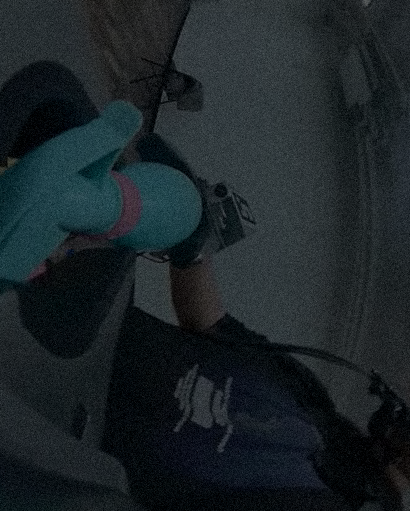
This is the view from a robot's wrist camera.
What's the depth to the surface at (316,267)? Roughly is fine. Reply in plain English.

About 2.4 m.

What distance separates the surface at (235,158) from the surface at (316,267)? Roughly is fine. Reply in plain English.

That's roughly 1.9 m.

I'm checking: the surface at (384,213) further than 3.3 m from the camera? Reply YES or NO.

NO.

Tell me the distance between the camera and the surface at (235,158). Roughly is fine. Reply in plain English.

That's 2.3 m.

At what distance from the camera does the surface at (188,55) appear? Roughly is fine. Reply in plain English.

I'd estimate 2.1 m.

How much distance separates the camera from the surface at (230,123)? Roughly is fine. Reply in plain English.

I'd say 2.3 m.

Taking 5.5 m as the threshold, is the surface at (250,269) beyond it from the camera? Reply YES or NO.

NO.

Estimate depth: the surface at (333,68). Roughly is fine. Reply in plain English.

That's 1.8 m.

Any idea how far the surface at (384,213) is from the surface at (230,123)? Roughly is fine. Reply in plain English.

My estimate is 2.6 m.

